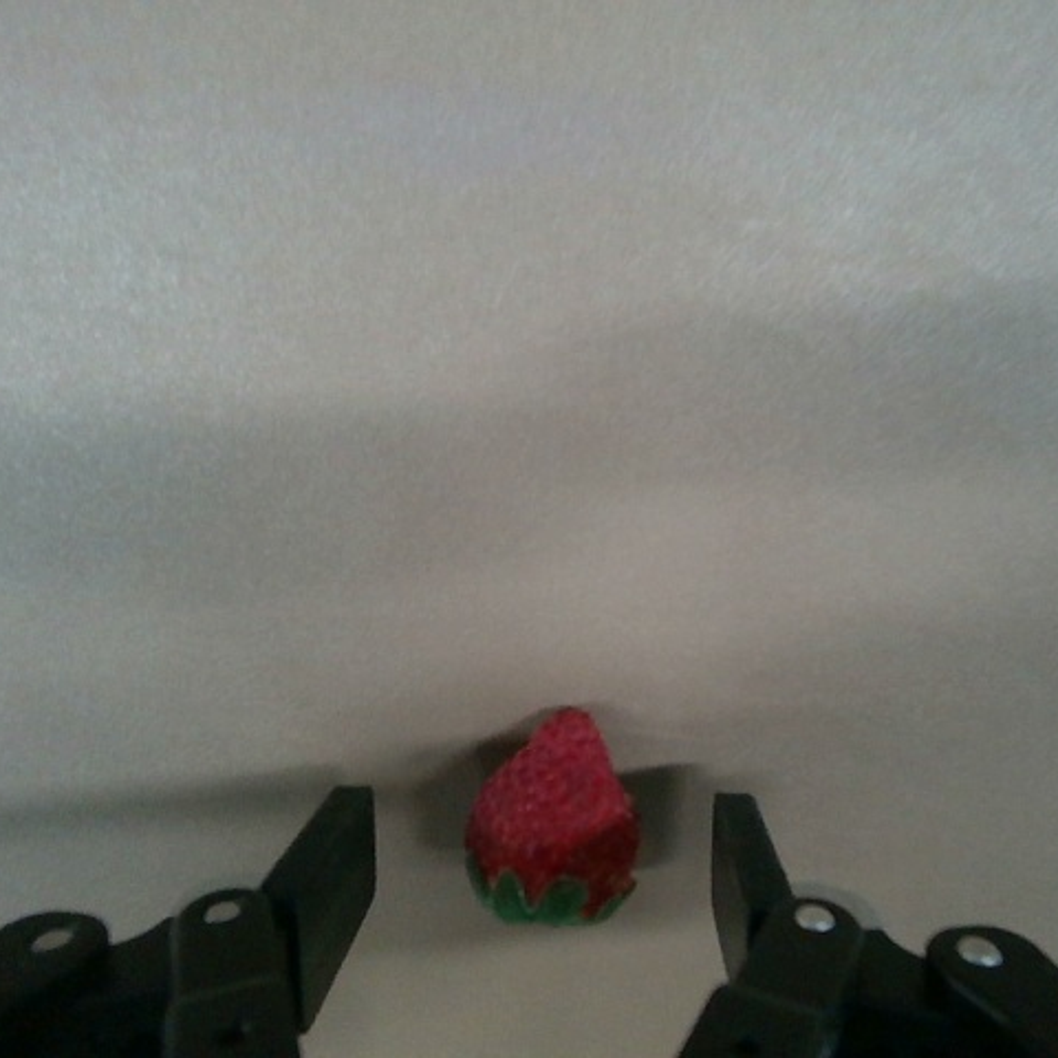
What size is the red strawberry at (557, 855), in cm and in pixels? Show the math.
Real size ~ 3.0 cm
Edge pixels: (513, 756), (587, 920)
Size in the image = sqrt((587 - 513)**2 + (920 - 756)**2) = 180 px
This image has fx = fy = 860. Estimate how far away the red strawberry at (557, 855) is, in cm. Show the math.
Depth = focal length * real size / size in the image = 860 * 3.0 / 180 = 14.3 cm
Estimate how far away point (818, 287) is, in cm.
14.2
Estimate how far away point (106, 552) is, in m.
0.149
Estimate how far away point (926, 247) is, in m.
0.141
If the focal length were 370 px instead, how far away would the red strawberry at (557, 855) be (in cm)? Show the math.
Depth = focal length * real size / size in the image = 370 * 3.0 / 180 = 6.2 cm
